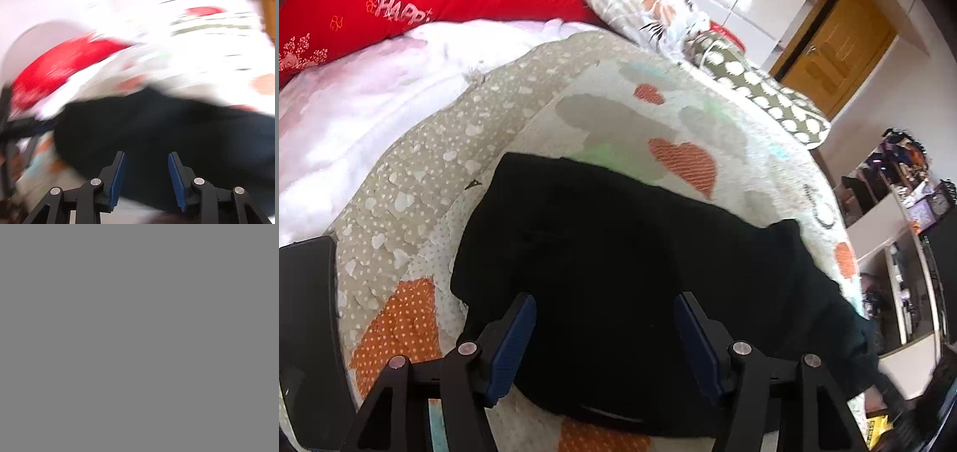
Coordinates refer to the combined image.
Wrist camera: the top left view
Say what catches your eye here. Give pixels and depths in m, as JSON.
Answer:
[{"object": "pants", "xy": [188, 135], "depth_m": 0.178}]

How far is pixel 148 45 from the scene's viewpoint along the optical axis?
598 millimetres

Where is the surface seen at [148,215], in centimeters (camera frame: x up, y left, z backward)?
(-11.6, -1.0, -12.6)

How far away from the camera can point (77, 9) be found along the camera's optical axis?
1.512 meters

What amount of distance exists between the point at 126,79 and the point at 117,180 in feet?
1.156

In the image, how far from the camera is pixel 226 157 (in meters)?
0.131

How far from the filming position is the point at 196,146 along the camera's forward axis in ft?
0.526

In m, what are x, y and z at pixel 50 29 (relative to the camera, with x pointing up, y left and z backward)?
(1.045, 1.098, -1.280)

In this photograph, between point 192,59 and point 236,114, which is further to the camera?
point 192,59

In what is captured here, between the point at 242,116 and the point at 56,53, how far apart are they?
3.054 ft

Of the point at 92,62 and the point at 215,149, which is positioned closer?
the point at 215,149

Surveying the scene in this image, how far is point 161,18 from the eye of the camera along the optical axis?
0.653 meters

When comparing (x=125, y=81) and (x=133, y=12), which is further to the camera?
(x=133, y=12)

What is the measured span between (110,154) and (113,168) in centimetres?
12.5

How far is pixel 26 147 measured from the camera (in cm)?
37.1

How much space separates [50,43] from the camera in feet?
4.383

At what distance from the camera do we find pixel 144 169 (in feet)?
0.562

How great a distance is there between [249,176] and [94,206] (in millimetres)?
151
